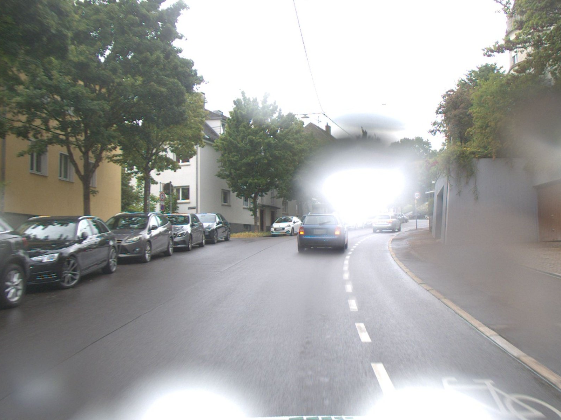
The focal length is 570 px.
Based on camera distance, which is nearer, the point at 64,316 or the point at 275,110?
the point at 64,316

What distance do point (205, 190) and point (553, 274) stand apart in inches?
1366

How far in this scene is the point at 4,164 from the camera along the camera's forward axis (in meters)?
20.2

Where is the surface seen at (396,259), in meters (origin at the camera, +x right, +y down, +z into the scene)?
(3.57, 1.47, 17.33)

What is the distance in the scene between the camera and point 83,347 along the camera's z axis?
20.4 feet

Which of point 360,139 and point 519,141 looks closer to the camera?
point 519,141

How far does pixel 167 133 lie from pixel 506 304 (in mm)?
18000

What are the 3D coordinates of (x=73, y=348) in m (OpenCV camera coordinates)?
(-2.23, 1.42, 6.20)

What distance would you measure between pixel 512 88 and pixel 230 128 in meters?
22.4

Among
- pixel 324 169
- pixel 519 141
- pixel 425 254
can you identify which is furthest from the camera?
pixel 324 169

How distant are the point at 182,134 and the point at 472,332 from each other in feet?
62.8

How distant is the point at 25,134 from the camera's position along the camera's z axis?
17.7 m

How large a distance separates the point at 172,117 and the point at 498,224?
44.3 feet

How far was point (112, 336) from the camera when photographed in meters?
6.81

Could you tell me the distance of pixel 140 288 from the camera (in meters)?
11.4

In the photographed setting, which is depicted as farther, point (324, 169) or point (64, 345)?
point (324, 169)

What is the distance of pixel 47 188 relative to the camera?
23047mm

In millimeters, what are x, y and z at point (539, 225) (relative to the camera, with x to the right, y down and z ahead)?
(10572, 605, 22701)

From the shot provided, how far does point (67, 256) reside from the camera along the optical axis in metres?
11.8

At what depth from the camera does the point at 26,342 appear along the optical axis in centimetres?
652

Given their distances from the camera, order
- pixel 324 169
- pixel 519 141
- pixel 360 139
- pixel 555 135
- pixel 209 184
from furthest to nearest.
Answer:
pixel 360 139
pixel 324 169
pixel 209 184
pixel 519 141
pixel 555 135

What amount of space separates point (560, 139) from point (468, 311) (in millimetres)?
14702

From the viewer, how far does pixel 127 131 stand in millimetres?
21921
